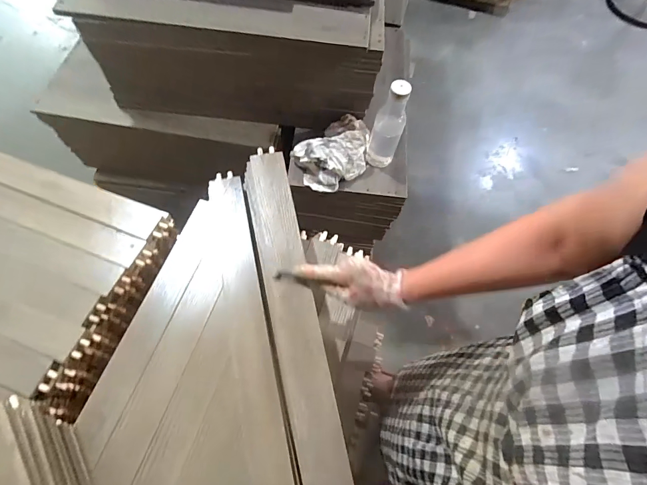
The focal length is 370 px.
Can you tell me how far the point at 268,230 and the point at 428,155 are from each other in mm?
1218

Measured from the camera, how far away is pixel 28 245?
62.8 centimetres

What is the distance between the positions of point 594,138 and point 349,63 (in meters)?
1.381

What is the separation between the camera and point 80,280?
607 mm

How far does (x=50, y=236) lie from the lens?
24.96 inches

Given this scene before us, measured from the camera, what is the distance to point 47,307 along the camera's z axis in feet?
1.941

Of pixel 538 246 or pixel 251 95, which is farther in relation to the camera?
pixel 251 95

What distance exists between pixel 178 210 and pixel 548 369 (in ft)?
3.514

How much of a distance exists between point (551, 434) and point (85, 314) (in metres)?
0.632

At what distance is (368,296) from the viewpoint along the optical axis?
502 millimetres

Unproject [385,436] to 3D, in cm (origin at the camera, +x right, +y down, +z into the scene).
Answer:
(11.5, 35.8, 68.9)

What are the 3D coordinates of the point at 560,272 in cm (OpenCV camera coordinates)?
(26.3, 3.3, 41.4)

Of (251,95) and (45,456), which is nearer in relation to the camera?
(45,456)

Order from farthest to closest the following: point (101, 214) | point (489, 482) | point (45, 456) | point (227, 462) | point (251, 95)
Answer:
point (251, 95) → point (101, 214) → point (227, 462) → point (45, 456) → point (489, 482)

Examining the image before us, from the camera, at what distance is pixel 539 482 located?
25.4cm

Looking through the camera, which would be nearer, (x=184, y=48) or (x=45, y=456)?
(x=45, y=456)

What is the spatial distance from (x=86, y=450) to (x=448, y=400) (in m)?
0.499

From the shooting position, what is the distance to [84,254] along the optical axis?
625 millimetres

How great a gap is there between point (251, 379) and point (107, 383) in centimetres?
21.4

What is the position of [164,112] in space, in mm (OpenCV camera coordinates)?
(-374, -305, 876)

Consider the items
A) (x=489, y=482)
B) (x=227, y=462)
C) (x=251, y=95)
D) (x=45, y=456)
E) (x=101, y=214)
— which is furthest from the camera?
(x=251, y=95)

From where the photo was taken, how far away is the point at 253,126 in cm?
90.2

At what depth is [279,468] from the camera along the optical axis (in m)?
0.549
